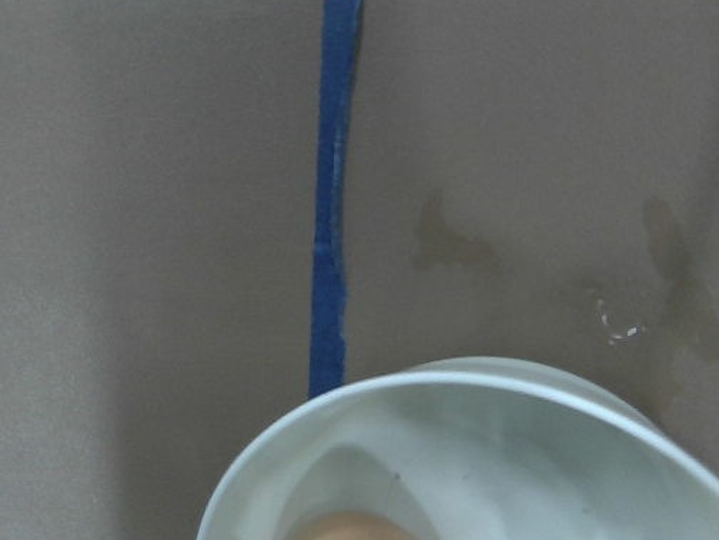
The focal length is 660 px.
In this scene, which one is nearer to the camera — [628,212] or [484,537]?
[628,212]

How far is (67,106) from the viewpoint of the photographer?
0.613 feet

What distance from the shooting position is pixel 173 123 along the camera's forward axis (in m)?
0.18

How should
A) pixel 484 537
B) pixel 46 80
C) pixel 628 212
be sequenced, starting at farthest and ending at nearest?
pixel 46 80 > pixel 484 537 > pixel 628 212

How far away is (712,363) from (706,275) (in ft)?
0.07

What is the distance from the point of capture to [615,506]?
154mm

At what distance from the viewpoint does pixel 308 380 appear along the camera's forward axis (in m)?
0.18

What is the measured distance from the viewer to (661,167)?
140 mm

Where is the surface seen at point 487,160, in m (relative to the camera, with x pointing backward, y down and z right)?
(-0.152, -0.025, 0.029)

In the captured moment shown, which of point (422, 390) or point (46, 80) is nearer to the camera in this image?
point (422, 390)

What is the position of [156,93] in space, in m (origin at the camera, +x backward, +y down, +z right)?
(-0.177, -0.047, -0.054)

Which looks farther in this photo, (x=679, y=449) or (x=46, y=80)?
(x=46, y=80)

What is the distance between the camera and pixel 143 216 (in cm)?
18.5

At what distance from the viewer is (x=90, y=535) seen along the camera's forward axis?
0.707 ft

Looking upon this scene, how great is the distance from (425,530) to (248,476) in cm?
4.7

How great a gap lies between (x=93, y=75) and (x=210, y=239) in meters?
0.06

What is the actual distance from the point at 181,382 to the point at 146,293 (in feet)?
0.09

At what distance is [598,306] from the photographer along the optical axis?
0.15 m

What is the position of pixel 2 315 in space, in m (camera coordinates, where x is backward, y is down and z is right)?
(-0.210, 0.014, -0.112)

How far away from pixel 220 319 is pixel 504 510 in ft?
0.29

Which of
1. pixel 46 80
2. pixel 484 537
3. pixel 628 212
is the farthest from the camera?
pixel 46 80

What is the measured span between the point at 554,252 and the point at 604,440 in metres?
0.04

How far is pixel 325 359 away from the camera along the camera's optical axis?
0.17 m
